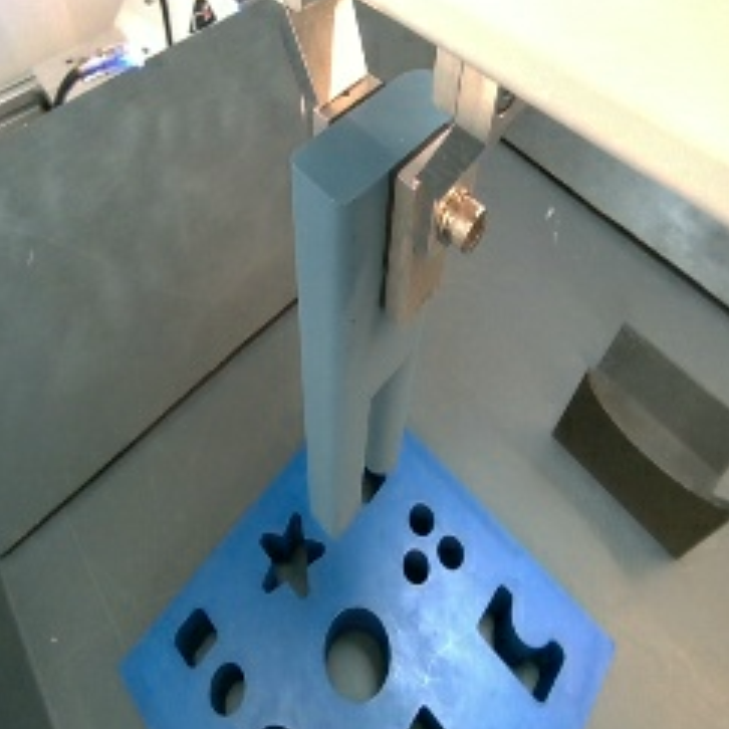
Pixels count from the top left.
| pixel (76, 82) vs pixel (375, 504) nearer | Pixel (375, 504) |
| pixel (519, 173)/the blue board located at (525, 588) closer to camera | The blue board located at (525, 588) |
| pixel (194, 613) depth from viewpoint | 31.3 centimetres |
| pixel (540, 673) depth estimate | 33.4 centimetres |
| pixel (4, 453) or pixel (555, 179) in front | Pixel (4, 453) |
